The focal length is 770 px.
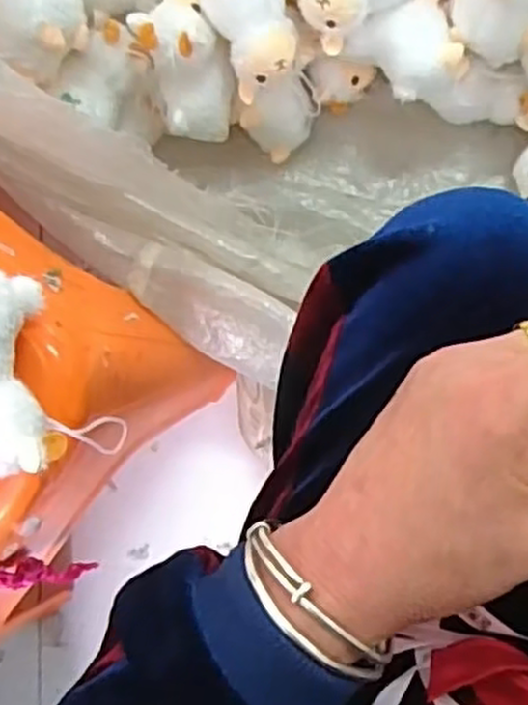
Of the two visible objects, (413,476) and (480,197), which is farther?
(480,197)

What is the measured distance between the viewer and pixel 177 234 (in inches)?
24.33

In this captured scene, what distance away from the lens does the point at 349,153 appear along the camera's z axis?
75.4 centimetres

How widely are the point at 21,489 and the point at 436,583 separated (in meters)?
0.303

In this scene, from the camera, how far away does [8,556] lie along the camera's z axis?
481 millimetres

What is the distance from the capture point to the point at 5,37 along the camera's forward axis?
61.4 centimetres

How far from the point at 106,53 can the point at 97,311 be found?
0.857ft

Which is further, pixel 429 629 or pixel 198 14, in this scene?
pixel 198 14

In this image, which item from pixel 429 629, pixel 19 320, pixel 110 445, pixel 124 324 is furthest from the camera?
pixel 124 324

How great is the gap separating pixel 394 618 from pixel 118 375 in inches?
11.95

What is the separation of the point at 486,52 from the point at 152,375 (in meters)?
0.381

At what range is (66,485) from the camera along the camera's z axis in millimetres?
493

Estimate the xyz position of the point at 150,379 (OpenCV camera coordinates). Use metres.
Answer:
(-0.082, 0.020, 0.561)

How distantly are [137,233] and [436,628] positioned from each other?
415 millimetres

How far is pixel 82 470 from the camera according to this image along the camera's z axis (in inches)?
19.78

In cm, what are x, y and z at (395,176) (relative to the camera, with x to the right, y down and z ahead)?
(12.8, -17.1, 75.1)

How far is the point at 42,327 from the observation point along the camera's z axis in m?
0.466

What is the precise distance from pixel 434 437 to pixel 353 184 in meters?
0.560

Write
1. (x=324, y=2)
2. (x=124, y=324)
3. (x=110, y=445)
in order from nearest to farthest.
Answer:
1. (x=110, y=445)
2. (x=124, y=324)
3. (x=324, y=2)

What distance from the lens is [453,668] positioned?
28.9 cm

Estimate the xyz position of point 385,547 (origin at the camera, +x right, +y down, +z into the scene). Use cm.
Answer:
(3.8, 6.1, 23.7)

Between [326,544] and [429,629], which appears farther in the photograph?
[429,629]

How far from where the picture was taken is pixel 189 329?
0.620 meters
